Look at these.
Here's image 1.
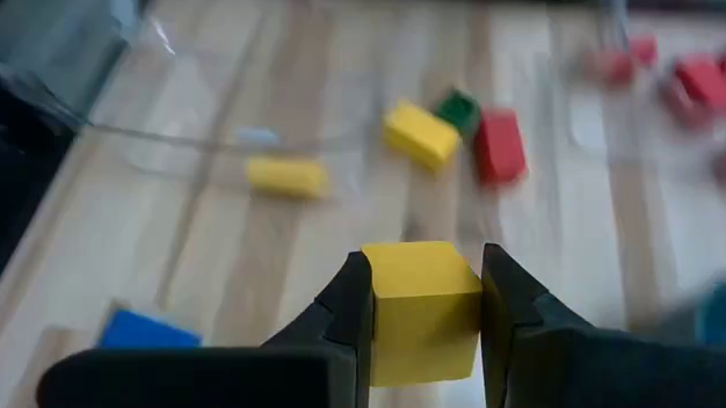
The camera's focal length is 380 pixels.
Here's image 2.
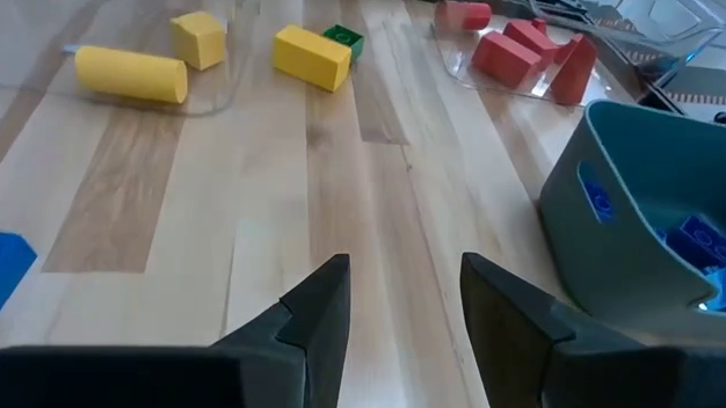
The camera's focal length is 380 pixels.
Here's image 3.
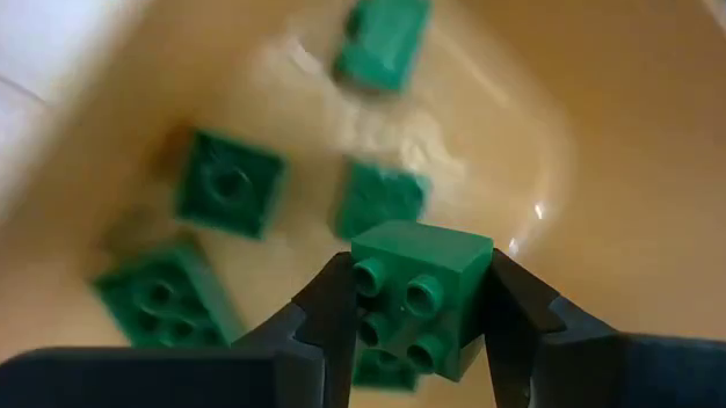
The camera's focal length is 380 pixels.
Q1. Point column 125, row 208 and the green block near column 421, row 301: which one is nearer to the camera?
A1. Should be the green block near column 421, row 301.

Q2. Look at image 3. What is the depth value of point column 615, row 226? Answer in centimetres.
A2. Looks like 15.1 centimeters.

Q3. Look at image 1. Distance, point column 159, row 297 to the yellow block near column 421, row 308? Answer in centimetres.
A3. Just about 27.5 centimeters.

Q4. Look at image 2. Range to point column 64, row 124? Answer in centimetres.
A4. That's 24.7 centimeters.

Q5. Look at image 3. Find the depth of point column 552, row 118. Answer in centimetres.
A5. 16.5 centimeters from the camera.

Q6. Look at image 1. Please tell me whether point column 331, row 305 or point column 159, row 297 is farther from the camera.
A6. Point column 159, row 297 is the more distant one.

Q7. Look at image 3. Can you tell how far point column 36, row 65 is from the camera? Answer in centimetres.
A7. It's about 13.2 centimeters away.

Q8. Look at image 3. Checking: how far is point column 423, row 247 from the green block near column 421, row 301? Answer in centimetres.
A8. It's about 1.3 centimeters.

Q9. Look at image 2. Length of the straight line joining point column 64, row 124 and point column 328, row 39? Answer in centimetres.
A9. It's about 20.4 centimeters.

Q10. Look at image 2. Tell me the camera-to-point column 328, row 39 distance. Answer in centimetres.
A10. Close to 32.5 centimeters.

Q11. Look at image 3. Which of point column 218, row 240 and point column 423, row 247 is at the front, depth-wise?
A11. Going with point column 423, row 247.

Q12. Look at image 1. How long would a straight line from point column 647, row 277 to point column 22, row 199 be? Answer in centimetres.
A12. ~53.4 centimeters

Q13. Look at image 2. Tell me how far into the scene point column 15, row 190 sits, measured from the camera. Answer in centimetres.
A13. Estimated at 21.0 centimeters.

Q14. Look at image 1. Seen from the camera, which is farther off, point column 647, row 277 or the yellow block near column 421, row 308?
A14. Point column 647, row 277 is farther.

